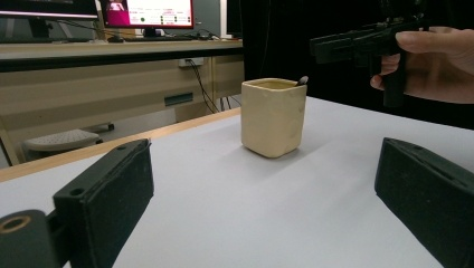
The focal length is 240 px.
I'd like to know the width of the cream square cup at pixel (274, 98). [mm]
About 98 mm.
